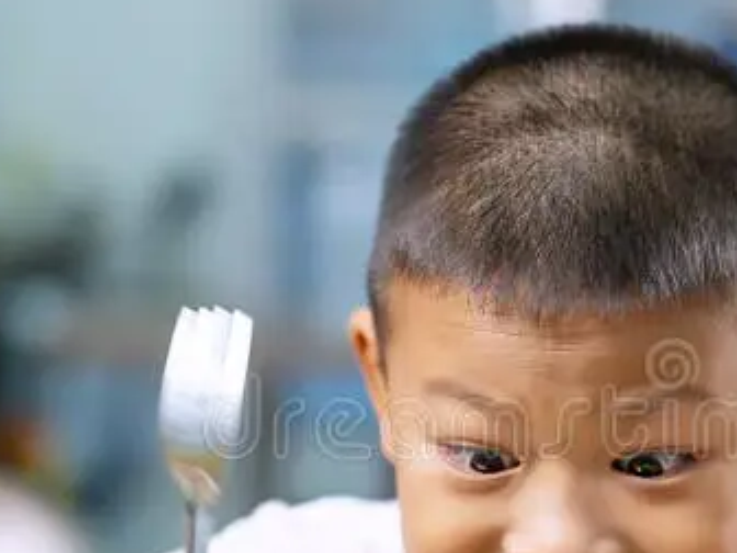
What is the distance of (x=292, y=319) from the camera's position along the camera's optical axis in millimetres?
4016

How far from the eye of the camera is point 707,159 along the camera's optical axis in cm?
93

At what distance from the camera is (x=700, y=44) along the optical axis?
1072 mm

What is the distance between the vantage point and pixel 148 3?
4140mm

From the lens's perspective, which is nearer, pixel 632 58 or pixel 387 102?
pixel 632 58

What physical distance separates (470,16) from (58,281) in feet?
3.33

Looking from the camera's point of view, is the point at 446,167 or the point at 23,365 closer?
the point at 446,167

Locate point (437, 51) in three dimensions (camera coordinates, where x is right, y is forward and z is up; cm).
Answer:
(15, 414, 47)

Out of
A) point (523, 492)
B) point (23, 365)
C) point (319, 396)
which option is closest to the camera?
point (523, 492)

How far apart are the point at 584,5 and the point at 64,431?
4.47 feet

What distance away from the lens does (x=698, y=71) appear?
996mm

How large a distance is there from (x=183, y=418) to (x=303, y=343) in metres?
1.77

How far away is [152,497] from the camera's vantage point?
12.5ft

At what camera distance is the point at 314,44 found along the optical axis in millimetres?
4148

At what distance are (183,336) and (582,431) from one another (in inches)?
6.9

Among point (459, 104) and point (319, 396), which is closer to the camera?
point (459, 104)

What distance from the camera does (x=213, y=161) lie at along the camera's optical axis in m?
4.11

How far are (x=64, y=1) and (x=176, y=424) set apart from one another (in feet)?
11.3

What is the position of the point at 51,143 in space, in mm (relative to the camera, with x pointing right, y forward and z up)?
(-634, 4019, 264)

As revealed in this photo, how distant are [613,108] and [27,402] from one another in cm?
296

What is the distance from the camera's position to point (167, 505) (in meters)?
3.86

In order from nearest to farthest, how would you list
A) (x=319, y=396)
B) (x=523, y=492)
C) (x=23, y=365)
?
(x=523, y=492), (x=319, y=396), (x=23, y=365)

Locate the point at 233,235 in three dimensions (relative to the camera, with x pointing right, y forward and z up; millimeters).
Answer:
(-280, 4134, 84)
